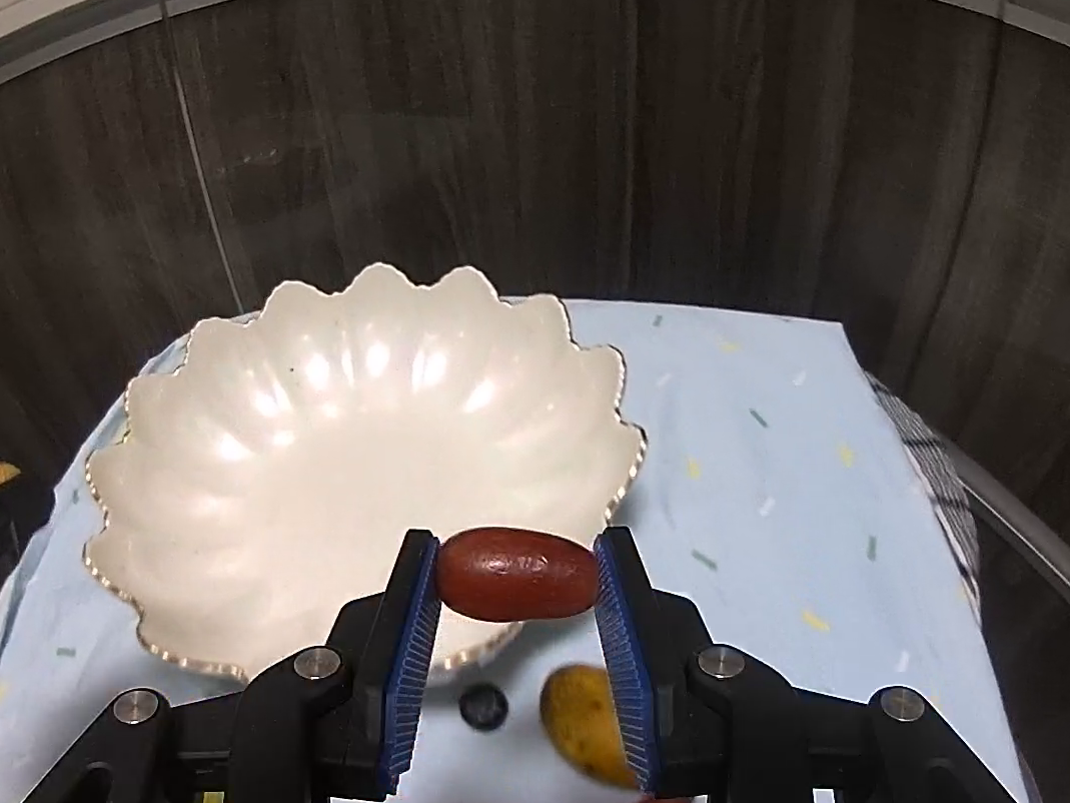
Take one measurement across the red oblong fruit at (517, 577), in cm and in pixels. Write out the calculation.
Real size ≈ 1.7 cm
Edge pixels: (517, 528), (517, 620)
Size in the image = 620 - 528 = 92 px
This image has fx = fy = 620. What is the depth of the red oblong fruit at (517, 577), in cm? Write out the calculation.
Depth = focal length × real size / size in the image = 620 × 1.7 / 92 = 11.5 cm
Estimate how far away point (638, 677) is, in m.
0.07
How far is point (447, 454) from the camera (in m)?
0.35
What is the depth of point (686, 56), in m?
0.51
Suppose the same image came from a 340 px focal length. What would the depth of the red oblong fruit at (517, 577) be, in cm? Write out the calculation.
Depth = focal length × real size / size in the image = 340 × 1.7 / 92 = 6.3 cm
